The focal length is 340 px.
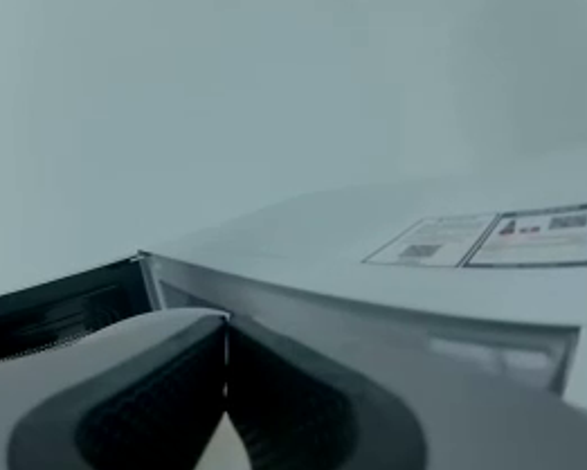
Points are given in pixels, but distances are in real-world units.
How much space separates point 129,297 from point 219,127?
1.115ft

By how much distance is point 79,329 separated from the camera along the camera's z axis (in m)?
0.293

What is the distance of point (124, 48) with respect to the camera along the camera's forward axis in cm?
46.1

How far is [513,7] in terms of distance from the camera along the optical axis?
39.9cm

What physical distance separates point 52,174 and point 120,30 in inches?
10.78

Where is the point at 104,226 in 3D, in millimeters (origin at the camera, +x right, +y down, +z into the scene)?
(-290, -4, 479)

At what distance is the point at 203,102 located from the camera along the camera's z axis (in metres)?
0.530

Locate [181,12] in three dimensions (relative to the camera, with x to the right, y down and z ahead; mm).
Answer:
(-193, -395, 496)

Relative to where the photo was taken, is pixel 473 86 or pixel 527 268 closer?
pixel 527 268

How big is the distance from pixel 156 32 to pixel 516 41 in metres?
0.589

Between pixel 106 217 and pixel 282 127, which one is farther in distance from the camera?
pixel 282 127

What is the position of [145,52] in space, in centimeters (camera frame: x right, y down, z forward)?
(-24.6, -30.2, 47.7)

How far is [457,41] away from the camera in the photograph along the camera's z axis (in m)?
0.509

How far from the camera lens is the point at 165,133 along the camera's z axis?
19.98 inches

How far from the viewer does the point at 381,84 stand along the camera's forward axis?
0.686 metres

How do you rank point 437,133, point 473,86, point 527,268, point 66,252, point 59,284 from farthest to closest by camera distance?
point 437,133
point 473,86
point 66,252
point 59,284
point 527,268

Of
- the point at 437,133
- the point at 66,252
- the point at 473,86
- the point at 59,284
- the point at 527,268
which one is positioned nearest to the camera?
the point at 527,268

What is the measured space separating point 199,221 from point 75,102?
0.933ft

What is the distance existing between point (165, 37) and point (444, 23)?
500 mm

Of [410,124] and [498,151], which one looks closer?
[498,151]

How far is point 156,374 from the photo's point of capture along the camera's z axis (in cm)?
7.8

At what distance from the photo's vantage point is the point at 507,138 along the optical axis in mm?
510

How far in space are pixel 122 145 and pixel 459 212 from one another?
1.576ft
